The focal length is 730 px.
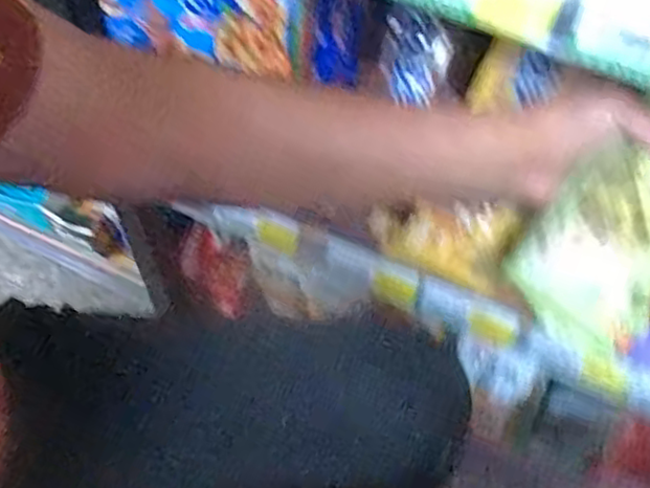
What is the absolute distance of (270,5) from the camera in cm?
46.5

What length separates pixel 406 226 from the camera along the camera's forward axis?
54.8 centimetres

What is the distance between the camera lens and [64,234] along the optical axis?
85.9 centimetres

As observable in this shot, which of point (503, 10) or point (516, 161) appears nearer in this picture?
point (503, 10)

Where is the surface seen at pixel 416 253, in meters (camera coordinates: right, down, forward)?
(0.069, 0.008, 0.557)

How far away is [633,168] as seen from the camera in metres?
0.409

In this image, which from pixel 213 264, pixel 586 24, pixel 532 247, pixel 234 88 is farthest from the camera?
pixel 213 264

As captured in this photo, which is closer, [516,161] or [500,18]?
[500,18]

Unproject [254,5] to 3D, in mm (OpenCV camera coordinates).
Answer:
(-45, -153, 471)

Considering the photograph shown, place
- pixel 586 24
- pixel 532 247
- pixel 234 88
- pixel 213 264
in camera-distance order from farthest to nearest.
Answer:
pixel 213 264 → pixel 532 247 → pixel 234 88 → pixel 586 24

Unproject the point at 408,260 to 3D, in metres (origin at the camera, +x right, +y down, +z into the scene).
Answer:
(0.065, 0.013, 0.569)

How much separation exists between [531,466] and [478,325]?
0.751 feet

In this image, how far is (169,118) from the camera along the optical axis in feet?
1.281

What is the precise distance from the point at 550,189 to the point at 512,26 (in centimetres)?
10.8

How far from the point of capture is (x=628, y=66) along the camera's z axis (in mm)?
335

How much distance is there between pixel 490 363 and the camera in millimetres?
693

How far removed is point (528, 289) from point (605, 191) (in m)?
0.074

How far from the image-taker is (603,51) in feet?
1.099

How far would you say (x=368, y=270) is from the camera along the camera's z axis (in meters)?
0.601

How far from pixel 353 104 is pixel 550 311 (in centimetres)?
17.3

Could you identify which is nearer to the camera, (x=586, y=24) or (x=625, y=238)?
(x=586, y=24)

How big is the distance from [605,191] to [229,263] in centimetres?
46.6

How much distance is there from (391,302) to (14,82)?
15.13 inches
